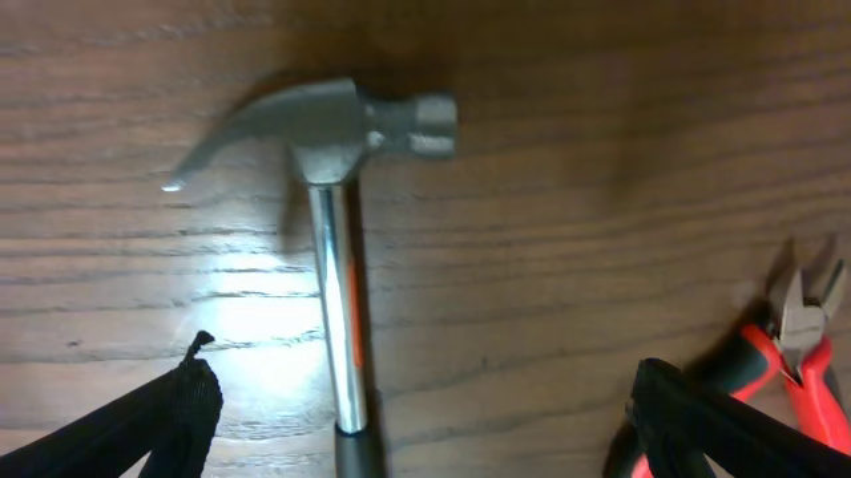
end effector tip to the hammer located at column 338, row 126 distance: 62 millimetres
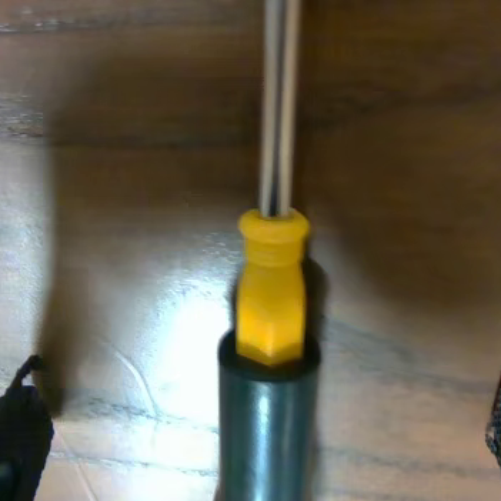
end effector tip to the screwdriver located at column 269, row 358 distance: 27 millimetres
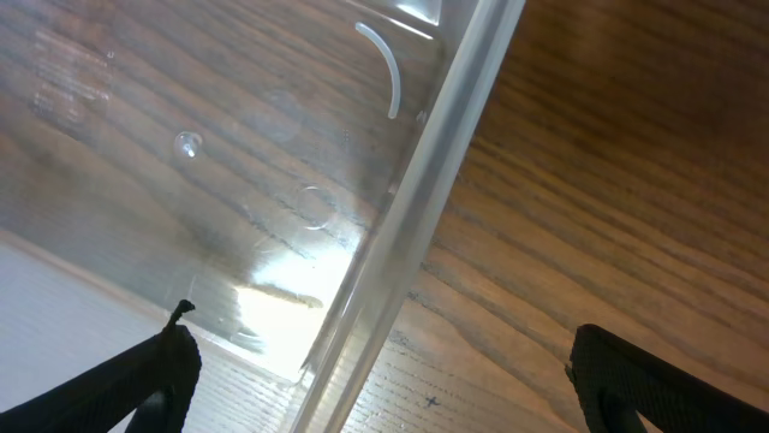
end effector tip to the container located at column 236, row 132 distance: 116 millimetres
